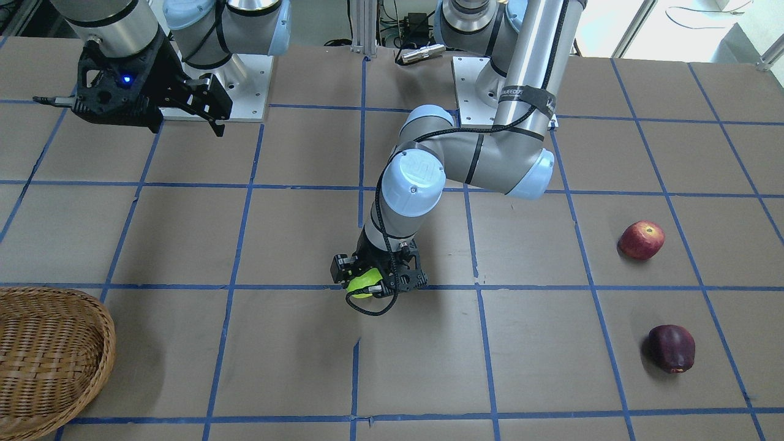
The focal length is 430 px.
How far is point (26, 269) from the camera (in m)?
0.836
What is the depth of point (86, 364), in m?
0.740
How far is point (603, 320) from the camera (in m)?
0.838
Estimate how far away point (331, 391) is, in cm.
75.1
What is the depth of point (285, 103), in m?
1.085
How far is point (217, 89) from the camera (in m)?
0.535
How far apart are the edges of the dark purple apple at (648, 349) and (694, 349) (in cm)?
7.0
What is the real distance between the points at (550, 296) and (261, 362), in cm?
57.4
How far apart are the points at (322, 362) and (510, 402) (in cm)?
34.3
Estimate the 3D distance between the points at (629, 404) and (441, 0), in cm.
89.9
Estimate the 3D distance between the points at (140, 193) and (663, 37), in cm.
295.4
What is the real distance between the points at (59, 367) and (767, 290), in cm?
137.1
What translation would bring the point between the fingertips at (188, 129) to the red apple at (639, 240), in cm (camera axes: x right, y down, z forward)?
79.5, 16.9, 26.0
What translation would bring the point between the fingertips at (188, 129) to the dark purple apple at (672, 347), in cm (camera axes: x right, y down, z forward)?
78.7, 35.5, 14.7
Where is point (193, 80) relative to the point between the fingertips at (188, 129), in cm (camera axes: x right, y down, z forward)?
4.9, -4.0, -9.0
